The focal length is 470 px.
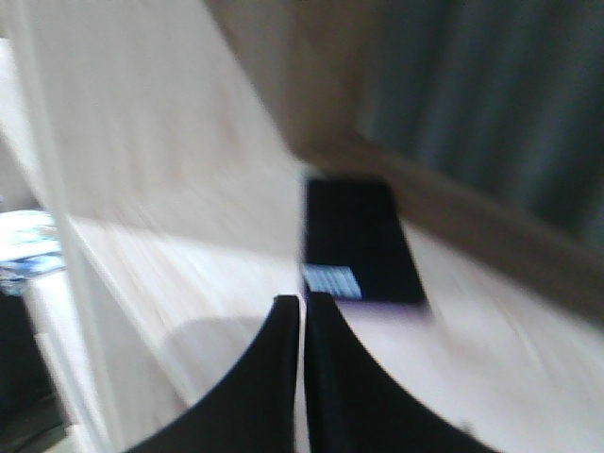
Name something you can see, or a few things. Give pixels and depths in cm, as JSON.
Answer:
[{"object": "phone", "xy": [360, 237], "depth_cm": 33.6}, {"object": "pale board", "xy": [190, 237], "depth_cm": 32.7}]

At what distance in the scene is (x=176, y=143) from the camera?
1.198 ft

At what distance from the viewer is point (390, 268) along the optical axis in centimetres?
30.8

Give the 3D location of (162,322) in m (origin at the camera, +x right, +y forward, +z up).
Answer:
(-0.078, 0.258, -0.059)

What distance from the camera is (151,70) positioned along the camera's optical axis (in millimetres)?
325

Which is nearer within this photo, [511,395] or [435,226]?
[511,395]

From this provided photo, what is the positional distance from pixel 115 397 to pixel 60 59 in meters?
0.32

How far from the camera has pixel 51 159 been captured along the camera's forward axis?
0.31 metres

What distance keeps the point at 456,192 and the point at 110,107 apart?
0.30 m

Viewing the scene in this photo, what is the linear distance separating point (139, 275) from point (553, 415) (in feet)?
0.78

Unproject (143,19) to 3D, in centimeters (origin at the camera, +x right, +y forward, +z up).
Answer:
(-10.6, 30.8, 12.8)

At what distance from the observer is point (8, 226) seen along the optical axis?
0.88 metres

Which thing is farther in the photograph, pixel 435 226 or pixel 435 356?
pixel 435 226

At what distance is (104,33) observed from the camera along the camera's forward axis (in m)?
0.29

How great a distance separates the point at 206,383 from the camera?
0.23 m

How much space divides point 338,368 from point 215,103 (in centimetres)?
32.5

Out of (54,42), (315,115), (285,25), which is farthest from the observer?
(315,115)

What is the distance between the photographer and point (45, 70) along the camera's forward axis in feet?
0.92
